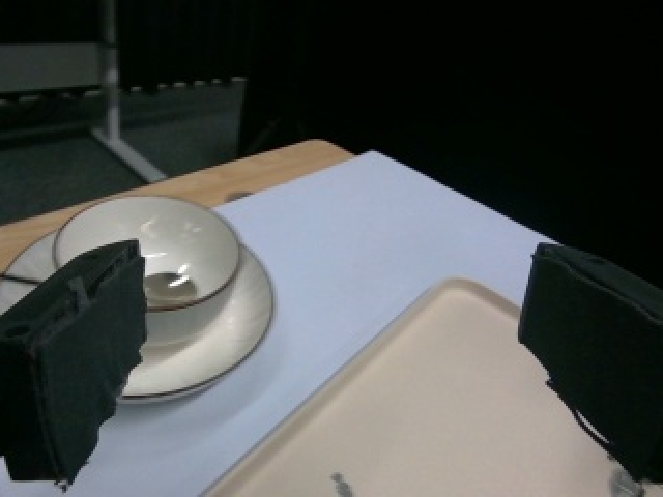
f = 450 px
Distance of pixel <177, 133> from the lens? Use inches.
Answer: 80.0 inches.
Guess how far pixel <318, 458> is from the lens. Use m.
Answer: Pixel <318, 458> sits about 0.265 meters away.
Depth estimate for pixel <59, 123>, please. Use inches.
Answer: 72.1 inches or so.
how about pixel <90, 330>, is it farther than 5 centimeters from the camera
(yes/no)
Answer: yes
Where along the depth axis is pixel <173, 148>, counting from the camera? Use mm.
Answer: The camera is 1913 millimeters from pixel <173, 148>.
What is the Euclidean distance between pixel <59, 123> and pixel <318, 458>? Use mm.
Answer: It comes to 2061 millimeters.
